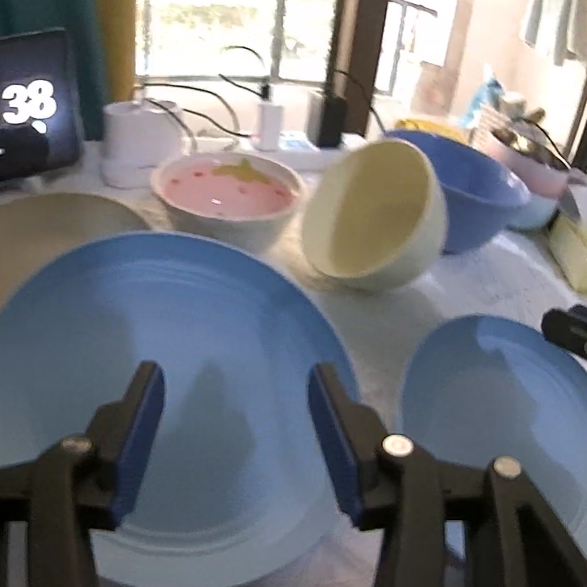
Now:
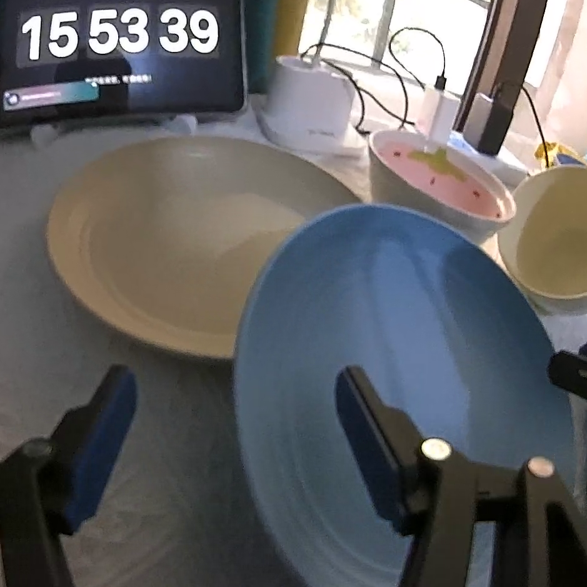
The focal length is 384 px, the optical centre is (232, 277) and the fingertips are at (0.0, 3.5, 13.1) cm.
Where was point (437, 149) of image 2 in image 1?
[241, 160]
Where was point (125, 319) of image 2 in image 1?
out of view
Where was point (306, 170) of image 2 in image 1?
[114, 209]
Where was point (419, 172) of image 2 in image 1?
[225, 185]
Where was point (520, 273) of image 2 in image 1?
[331, 258]
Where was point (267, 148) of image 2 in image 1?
[83, 195]
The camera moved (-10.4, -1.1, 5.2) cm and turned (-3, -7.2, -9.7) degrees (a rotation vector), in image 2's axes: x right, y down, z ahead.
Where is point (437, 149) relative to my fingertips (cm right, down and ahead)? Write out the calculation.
Same point in image 1: (241, 160)
Lens distortion: too large to triangulate
Depth by eye ~ 27.7 cm
Right of the camera ~ 17.2 cm
Down from the camera ~ -10.8 cm
Offset = (right, down, depth) - fingertips = (17.2, -10.8, 27.7) - (0.0, 3.5, 13.1) = (17.2, -14.3, 14.6) cm
Would the fingertips close on that exact spot? no
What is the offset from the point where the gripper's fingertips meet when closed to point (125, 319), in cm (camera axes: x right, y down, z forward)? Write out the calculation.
Same point in image 1: out of view, so can't triangulate
Depth by eye ~ 16.7 cm
Right of the camera ~ -4.8 cm
Down from the camera ~ 1.9 cm
Offset = (right, down, depth) - fingertips = (-4.8, 1.9, 16.7) - (0.0, 3.5, 13.1) = (-4.8, -1.6, 3.6) cm
Would the fingertips close on that exact spot? no
